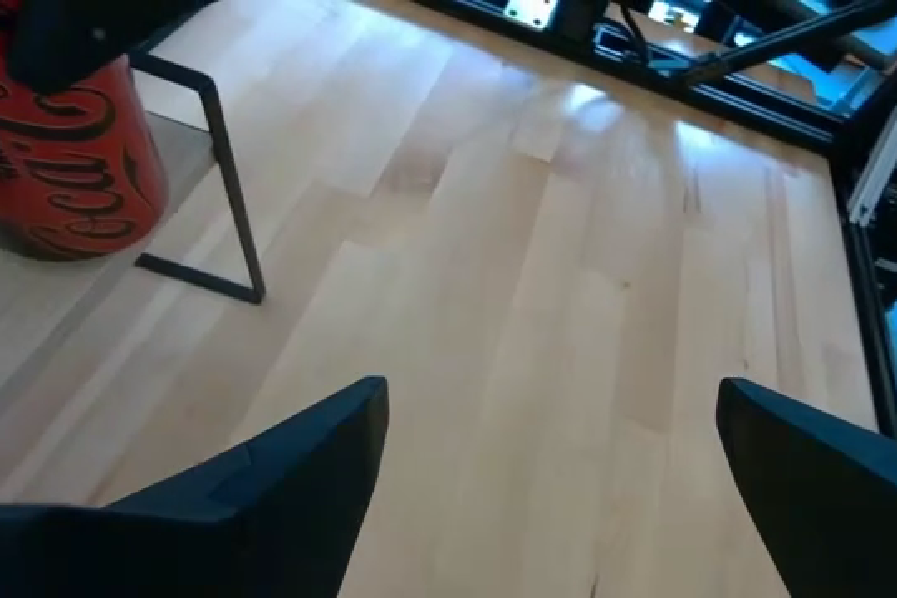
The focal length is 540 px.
If the red can seen at <57, 158> is the target, is a rightward correction in the camera view the wrong move? Return JSON.

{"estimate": "yes"}

If the black shelf post seen at <236, 205> were picked up and set down right beside the red can seen at <57, 158>, would it have moved mostly away from the camera or toward the camera? Return JSON.

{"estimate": "toward the camera"}

If a grayscale depth render shows close things white and distant things black, which would be blacker, the red can seen at <57, 158> or the black shelf post seen at <236, 205>? Return JSON.

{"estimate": "the black shelf post"}

If the gripper slid straight sideways into the black shelf post seen at <236, 205>, which side of the black shelf post seen at <236, 205>, as the camera sees it, would not take the hit, left or right? Return JSON.

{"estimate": "left"}

